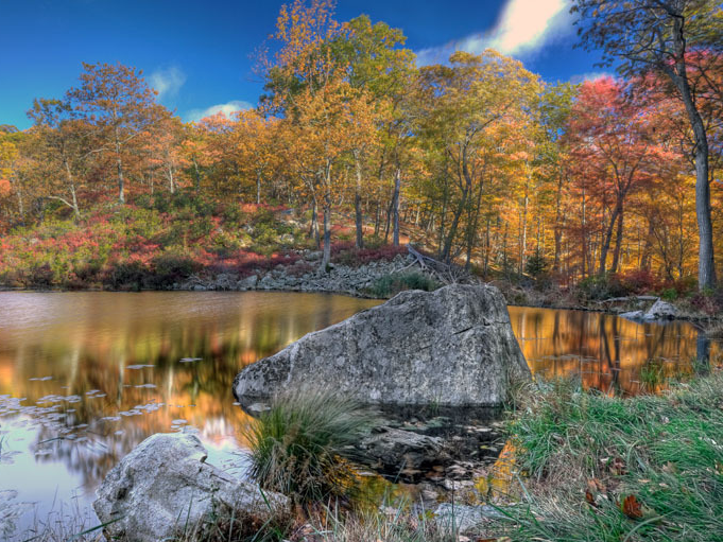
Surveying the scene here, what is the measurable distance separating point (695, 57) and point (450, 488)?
1785 centimetres

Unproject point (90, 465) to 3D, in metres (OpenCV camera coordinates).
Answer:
(-2.46, 1.76, 3.44)

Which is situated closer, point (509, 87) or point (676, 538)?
point (676, 538)

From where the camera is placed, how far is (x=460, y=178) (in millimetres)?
26553

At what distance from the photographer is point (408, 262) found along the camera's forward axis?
23.9 metres

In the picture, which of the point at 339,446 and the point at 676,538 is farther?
the point at 339,446

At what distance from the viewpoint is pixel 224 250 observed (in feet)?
95.8

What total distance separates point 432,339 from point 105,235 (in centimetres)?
3140

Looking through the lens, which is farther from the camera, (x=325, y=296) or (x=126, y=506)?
(x=325, y=296)

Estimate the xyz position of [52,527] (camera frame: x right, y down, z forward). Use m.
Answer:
(-2.06, 1.71, 2.49)

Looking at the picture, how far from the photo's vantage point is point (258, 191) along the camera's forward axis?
35.7 m

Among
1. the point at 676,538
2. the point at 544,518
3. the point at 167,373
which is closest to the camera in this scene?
the point at 676,538

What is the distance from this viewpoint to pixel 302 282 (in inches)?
991

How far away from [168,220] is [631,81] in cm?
3058

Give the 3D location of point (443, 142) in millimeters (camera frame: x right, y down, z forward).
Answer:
(4933, -7978, 26688)

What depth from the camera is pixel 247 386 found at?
5784 mm

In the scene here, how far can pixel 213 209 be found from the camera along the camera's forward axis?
3400 centimetres

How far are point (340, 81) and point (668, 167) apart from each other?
18.4m

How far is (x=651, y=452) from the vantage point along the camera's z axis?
10.8 ft

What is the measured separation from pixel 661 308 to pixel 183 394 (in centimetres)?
1615

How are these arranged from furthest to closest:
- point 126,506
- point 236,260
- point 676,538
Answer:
point 236,260 > point 126,506 > point 676,538

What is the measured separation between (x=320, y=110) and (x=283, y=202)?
18799 millimetres

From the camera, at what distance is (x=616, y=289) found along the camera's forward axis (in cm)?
1947
